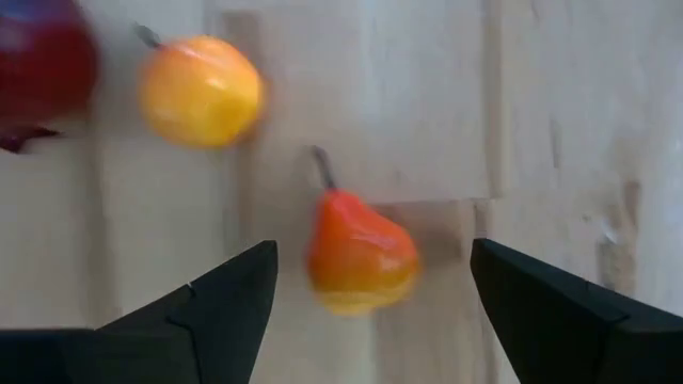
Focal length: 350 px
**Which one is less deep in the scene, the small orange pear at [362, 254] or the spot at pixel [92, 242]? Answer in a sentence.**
Of the small orange pear at [362, 254] and the spot at pixel [92, 242], nearest the camera position is the small orange pear at [362, 254].

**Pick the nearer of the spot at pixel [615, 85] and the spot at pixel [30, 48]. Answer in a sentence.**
Between the spot at pixel [615, 85] and the spot at pixel [30, 48], the one more in the foreground is the spot at pixel [30, 48].

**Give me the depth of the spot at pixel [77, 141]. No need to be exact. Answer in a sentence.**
The camera is separated from the spot at pixel [77, 141] by 11 centimetres.

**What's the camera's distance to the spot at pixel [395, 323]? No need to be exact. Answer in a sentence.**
The spot at pixel [395, 323] appears at a camera distance of 12 centimetres.

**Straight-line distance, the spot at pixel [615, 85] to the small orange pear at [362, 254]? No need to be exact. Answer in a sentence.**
The segment joining the spot at pixel [615, 85] and the small orange pear at [362, 254] has a length of 10 centimetres.

